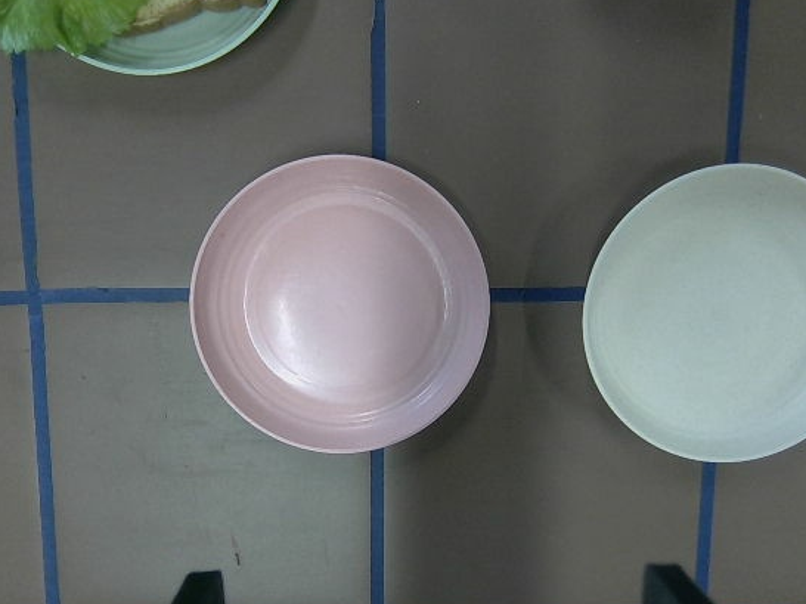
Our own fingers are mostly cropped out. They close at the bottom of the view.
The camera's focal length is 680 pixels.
Query: For alignment with the pink plate located at x=340, y=297, how should the TCP move across and up or down in its own frame in meters?
Result: left 0.040 meters, up 0.049 meters
Query: For alignment with the light blue plate located at x=202, y=39, how should the TCP move across and up or down in its own frame in meters?
Result: left 0.129 meters, up 0.220 meters
Query: For alignment with the cream-white plate located at x=715, y=306, how should the TCP move across and up or down in its own frame in meters?
Result: right 0.222 meters, up 0.043 meters
Query: Going 0.2 meters along the direction the fingers point: short of the cream-white plate located at x=715, y=306 still? Return a boolean.
Result: true
